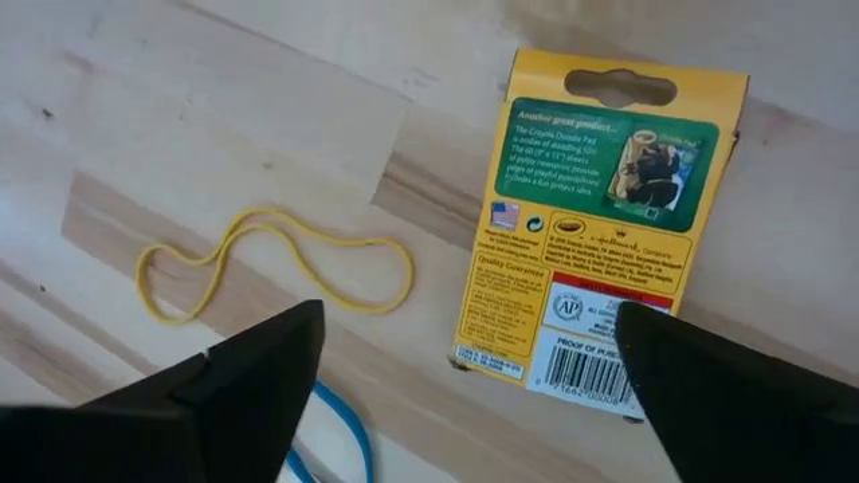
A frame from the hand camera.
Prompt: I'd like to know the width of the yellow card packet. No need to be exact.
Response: Approx. 7 centimeters.

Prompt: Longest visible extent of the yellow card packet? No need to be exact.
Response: Approx. 11 centimeters.

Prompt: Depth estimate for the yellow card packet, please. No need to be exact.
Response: Approx. 14 centimeters.

